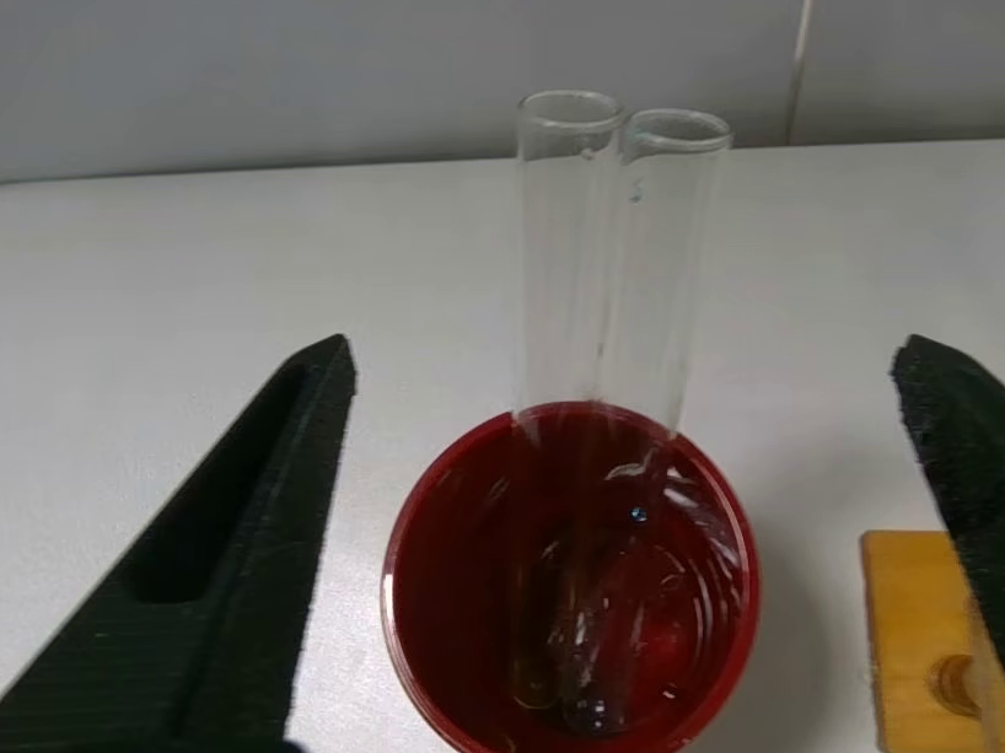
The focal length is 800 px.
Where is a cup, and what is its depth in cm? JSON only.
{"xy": [446, 688], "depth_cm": 18.2}
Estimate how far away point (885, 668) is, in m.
0.229
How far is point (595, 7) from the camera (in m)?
0.271
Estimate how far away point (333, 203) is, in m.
0.342
